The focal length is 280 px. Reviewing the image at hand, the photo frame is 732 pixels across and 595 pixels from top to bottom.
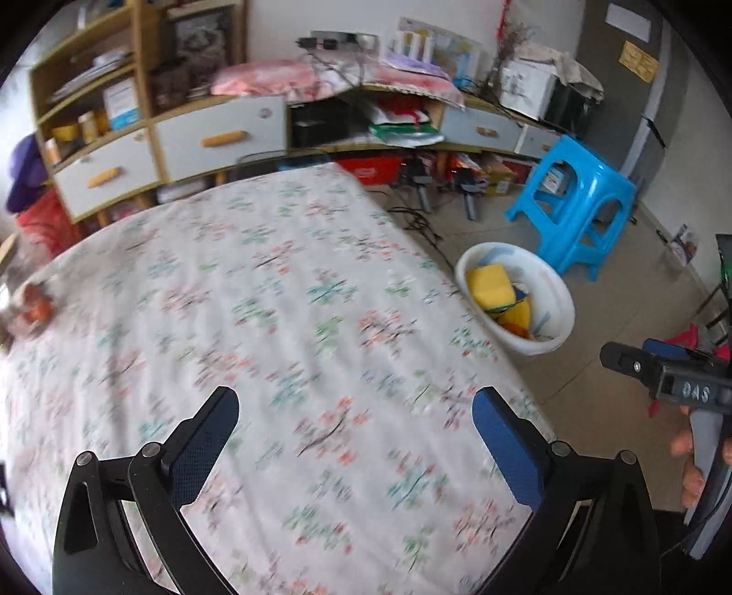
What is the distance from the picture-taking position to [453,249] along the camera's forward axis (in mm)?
822

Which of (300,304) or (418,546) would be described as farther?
(300,304)

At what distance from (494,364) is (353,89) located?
823 mm

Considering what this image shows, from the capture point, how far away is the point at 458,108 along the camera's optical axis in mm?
770

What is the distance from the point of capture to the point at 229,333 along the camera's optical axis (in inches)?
9.64

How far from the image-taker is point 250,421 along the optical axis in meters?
0.201

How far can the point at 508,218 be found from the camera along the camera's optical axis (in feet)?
3.245

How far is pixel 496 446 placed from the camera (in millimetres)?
82

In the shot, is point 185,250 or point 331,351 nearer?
point 331,351

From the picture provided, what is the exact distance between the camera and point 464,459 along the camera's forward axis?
7.67 inches

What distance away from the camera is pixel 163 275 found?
10.86 inches

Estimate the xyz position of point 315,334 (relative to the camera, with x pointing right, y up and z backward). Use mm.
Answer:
(-38, -24, -254)

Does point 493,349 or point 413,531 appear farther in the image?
point 493,349

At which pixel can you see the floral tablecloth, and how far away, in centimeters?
(256, 320), 25.6 centimeters

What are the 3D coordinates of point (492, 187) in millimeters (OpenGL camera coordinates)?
(595, 535, -1056)

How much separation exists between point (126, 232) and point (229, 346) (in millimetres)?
291

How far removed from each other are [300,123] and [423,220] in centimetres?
49.6

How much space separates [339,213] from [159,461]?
352 mm
